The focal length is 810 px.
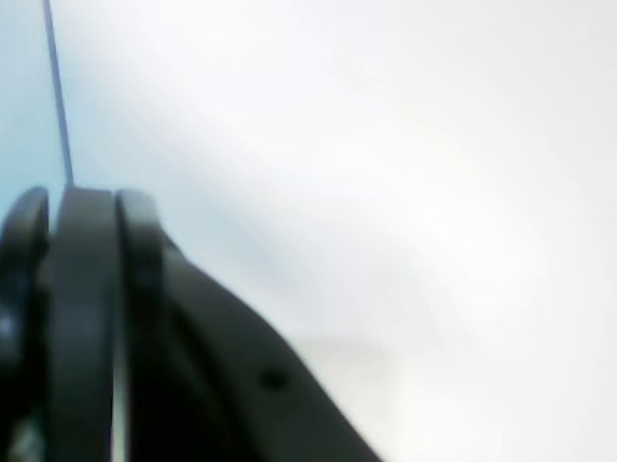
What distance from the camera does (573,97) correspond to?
18.5cm

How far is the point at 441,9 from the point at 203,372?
0.12 m

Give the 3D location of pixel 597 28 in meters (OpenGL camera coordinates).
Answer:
(0.054, 0.039, -0.184)

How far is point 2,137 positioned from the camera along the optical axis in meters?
0.17

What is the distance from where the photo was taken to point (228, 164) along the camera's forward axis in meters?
0.18

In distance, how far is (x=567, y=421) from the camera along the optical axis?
0.19 m

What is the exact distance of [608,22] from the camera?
184 millimetres

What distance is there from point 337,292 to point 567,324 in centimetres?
4.8

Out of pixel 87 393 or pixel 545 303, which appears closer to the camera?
pixel 87 393

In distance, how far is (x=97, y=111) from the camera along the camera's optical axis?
0.17 m

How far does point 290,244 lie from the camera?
0.18 meters

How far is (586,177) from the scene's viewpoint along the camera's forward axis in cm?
18.7

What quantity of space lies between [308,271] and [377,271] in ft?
0.05

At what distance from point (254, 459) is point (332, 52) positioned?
12.1cm

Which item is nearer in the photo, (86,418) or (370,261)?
(86,418)

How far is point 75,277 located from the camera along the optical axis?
8.7 cm

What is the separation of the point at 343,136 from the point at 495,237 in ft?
0.13

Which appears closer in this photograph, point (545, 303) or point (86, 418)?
point (86, 418)

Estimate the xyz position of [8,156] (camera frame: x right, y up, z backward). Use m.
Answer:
(-0.067, 0.017, -0.174)

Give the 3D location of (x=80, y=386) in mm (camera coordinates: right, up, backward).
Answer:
(-24, -17, -84)

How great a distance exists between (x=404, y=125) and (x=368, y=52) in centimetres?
1.7
